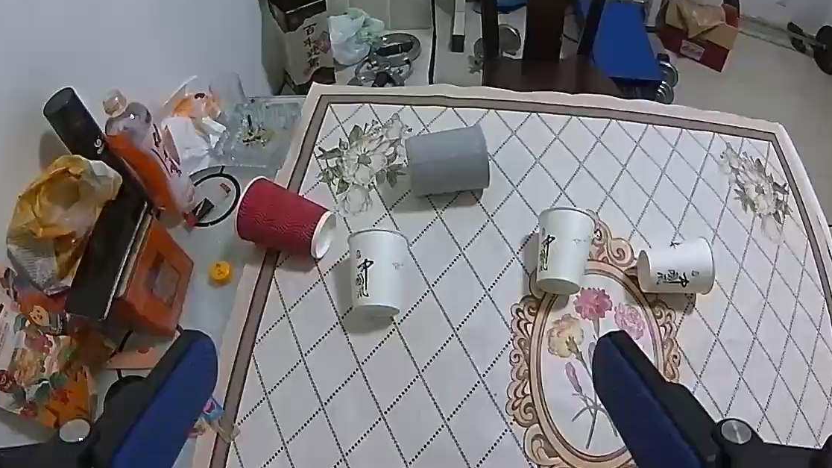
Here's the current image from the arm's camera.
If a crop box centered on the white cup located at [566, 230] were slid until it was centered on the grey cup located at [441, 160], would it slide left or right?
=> left
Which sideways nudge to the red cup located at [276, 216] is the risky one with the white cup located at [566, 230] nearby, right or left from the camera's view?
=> right
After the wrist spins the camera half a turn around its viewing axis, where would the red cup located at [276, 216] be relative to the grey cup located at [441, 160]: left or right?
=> right
